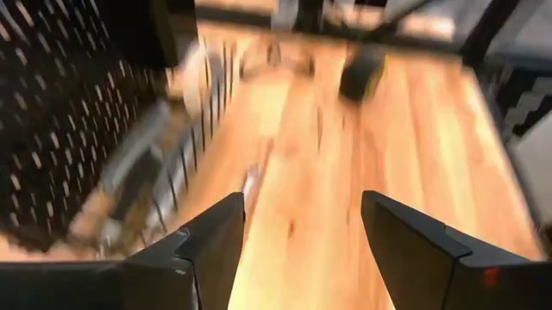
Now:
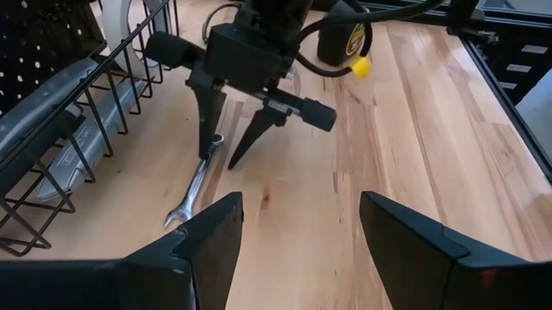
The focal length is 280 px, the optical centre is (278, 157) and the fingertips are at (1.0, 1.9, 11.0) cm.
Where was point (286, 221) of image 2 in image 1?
[307, 248]
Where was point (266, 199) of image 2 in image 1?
[292, 229]
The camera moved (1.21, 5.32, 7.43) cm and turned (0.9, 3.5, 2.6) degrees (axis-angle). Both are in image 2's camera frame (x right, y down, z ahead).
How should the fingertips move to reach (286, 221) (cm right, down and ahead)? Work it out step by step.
Match in image 1: (307, 248)
Lens distortion: small
Corrected for the turn = (307, 248) rotated by (-0.9, -3.5, -2.6) degrees = (294, 251)
Parallax in y = 251 - 221 = 30 px
Pixels from centre = 251 - 157 = 94 px
Depth = (focal length · move down - pixels from centre · move ahead) / parallax = (280 · 5.32 - 94 · 7.43) / 30 = (1489.6 - 698.42) / 30 = 791.18 / 30 = 26.4 cm
Right of the camera = (x - centre x) · depth / focal length = (286 - 278) · 26.4 / 280 = 0.8 cm
Down from the camera = (y - centre y) · depth / focal length = (221 - 157) · 26.4 / 280 = 6.0 cm
From the fingertips = (right, down, depth) - fingertips = (0.8, 6.0, 26.4) - (1.0, 1.9, 11.0) = (-0.2, 4.1, 15.4) cm
Between the fingers? no
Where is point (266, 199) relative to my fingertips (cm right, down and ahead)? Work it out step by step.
Match in image 1: (292, 229)
Lens distortion: small
Corrected for the turn = (292, 229) rotated by (-0.9, -3.5, -2.6) degrees = (278, 233)
Parallax in y = 233 - 199 = 34 px
Pixels from centre = 233 - 157 = 76 px
Depth = (focal length · move down - pixels from centre · move ahead) / parallax = (280 · 5.32 - 76 · 7.43) / 34 = (1489.6 - 564.68) / 34 = 924.92 / 34 = 27.2 cm
Right of the camera = (x - centre x) · depth / focal length = (266 - 278) · 27.2 / 280 = -1.2 cm
Down from the camera = (y - centre y) · depth / focal length = (199 - 157) · 27.2 / 280 = 4.1 cm
From the fingertips = (right, down, depth) - fingertips = (-1.2, 4.1, 27.2) - (1.0, 1.9, 11.0) = (-2.2, 2.2, 16.2) cm
Between the fingers? no
